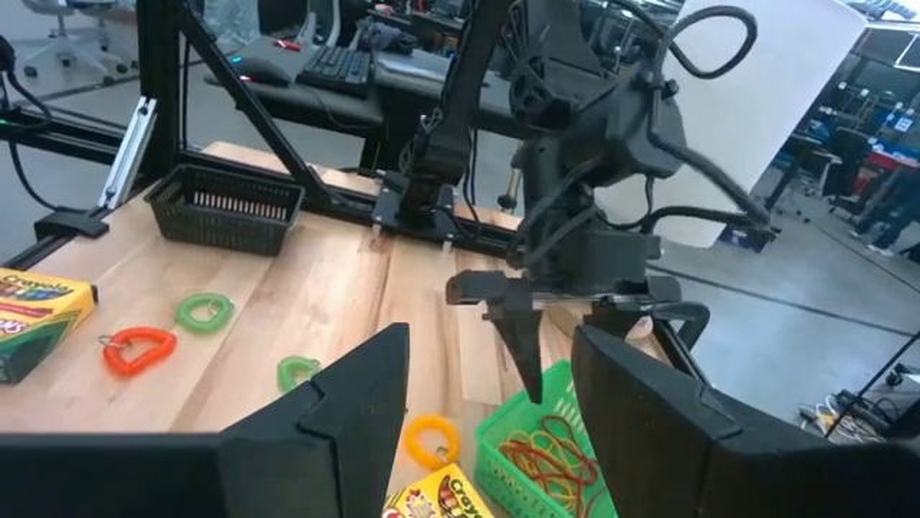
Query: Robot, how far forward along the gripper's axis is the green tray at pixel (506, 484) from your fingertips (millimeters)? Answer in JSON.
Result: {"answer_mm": 175}
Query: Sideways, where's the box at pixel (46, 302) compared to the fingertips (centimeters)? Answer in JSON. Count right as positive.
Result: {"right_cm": -34.8}
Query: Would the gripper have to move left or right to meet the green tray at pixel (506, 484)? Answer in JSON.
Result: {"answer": "right"}
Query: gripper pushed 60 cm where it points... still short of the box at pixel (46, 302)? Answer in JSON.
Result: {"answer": false}
